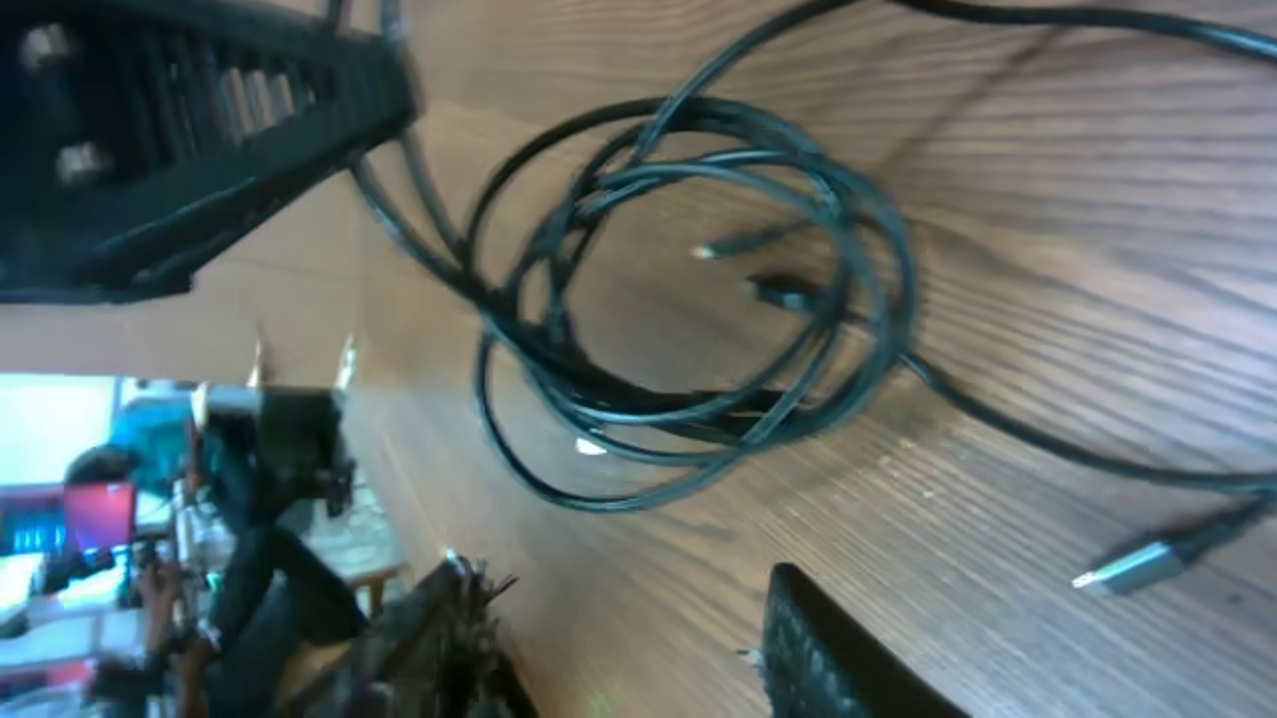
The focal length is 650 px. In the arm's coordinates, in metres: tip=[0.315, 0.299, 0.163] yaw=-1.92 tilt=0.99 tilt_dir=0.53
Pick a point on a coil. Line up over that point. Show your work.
Coil: pixel (687, 300)
Spot straight below the gripper: (1046, 512)
Gap right in the picture ≈ -0.164 m
Gap up in the picture ≈ 0.097 m
Picture right, in the arm's axes = (cos(yaw), sin(yaw)) = (cos(-1.92), sin(-1.92)) = (-0.342, -0.940)
Picture up, in the arm's axes = (-sin(yaw), cos(yaw)) = (0.940, -0.342)
Move = gap right × picture right + gap up × picture up = -0.164 × (-0.342, -0.940) + 0.097 × (0.940, -0.342) = (0.147, 0.121) m
Target = tip + move = (0.315, 0.299) + (0.147, 0.121) = (0.462, 0.420) m
Distance to move = √(0.147² + 0.121²) = 0.190 m
Lined up already (within 0.02 m)? 0.190 ≥ 0.02, so no
